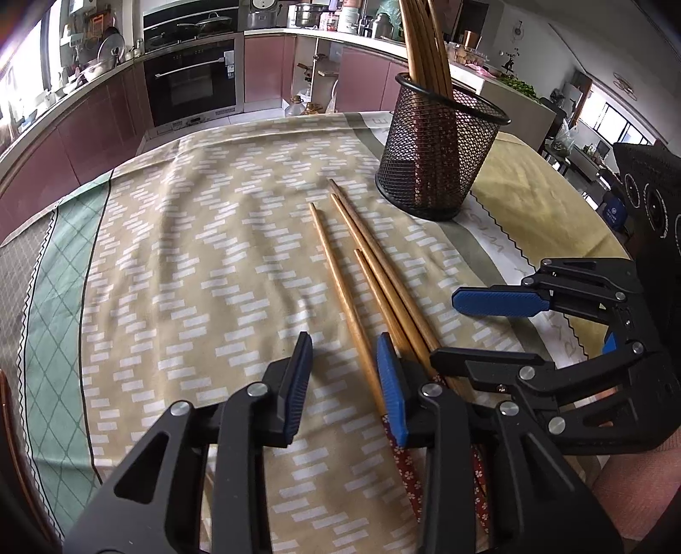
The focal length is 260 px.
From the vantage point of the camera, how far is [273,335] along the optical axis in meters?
0.131

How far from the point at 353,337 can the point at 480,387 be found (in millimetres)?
70

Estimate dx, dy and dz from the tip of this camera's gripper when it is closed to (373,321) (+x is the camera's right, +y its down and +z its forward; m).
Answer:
(0.017, -0.009, 0.014)

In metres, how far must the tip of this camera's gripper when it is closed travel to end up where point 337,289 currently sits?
0.034

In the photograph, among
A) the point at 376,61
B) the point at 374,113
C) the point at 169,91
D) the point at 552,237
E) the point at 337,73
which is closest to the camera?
the point at 552,237

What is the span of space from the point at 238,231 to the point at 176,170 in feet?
0.363

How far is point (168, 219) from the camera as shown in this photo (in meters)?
0.162

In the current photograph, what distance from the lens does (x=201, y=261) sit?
149 millimetres

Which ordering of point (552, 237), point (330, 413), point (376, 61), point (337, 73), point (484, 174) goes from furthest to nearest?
point (337, 73), point (376, 61), point (484, 174), point (552, 237), point (330, 413)

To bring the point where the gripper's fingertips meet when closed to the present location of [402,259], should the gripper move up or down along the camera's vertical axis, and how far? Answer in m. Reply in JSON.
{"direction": "up", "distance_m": 0.045}

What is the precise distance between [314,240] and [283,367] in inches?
3.81

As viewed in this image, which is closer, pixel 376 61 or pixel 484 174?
pixel 484 174

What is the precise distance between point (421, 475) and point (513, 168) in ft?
1.315

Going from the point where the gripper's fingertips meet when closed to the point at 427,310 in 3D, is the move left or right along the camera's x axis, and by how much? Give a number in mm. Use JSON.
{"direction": "right", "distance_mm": 51}

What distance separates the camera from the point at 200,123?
1.769 meters

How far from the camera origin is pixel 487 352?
0.105 meters

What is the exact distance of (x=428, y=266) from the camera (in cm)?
17.3

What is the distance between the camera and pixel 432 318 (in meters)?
0.150

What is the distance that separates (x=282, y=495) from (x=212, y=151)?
27.3 cm

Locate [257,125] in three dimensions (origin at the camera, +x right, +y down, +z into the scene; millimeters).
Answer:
(-94, -162, 241)

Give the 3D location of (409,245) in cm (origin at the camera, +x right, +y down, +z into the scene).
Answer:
(4.7, -2.1, 18.3)

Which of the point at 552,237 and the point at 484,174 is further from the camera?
the point at 484,174

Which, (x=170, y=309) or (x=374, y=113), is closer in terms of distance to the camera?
(x=170, y=309)

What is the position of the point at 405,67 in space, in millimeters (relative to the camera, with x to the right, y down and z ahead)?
(221, -738, 696)

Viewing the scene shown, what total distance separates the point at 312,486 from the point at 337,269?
12.0 centimetres

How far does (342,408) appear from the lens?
11.4 centimetres

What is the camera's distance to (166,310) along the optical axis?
0.126 m
